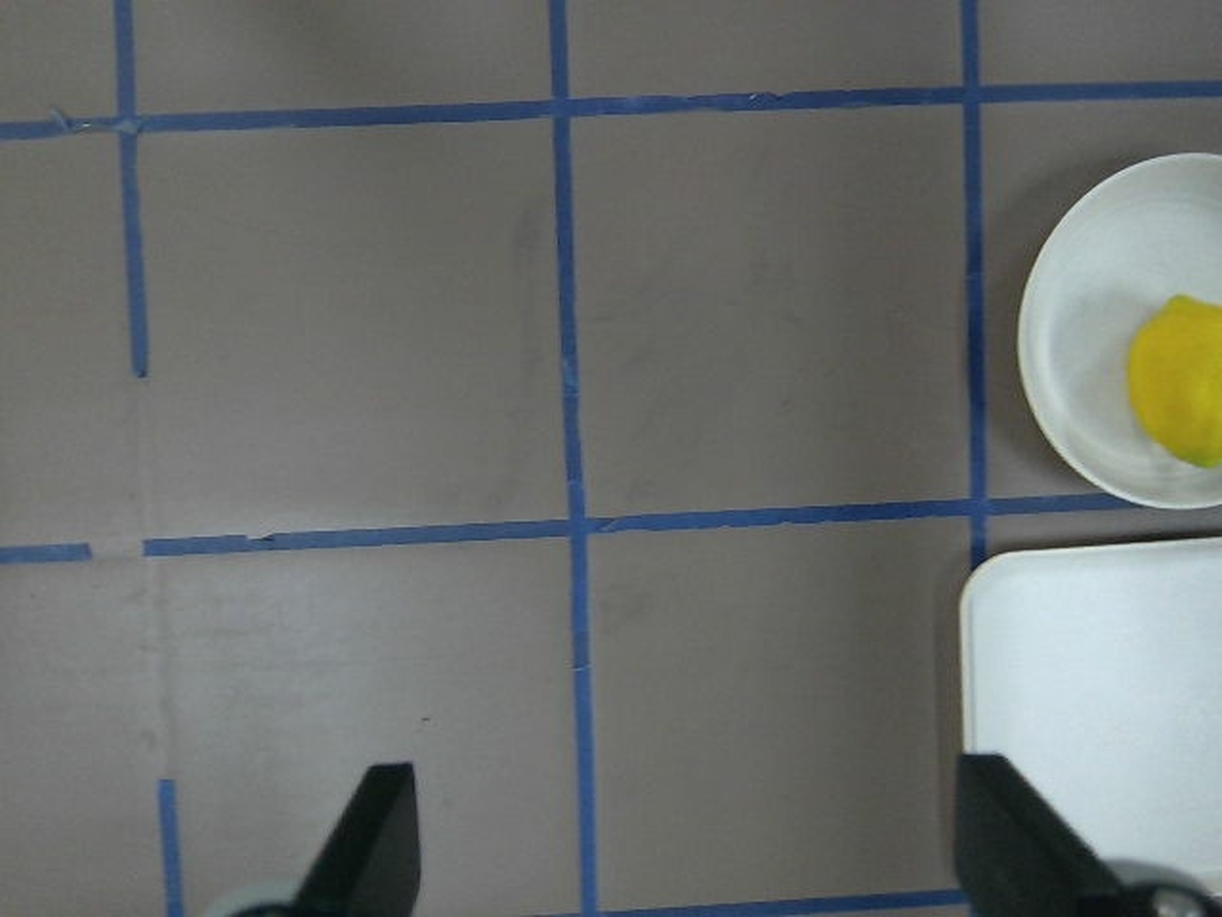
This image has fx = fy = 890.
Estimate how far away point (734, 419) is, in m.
0.52
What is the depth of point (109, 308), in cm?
50.5
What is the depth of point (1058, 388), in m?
0.52
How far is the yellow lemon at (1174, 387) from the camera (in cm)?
50.0
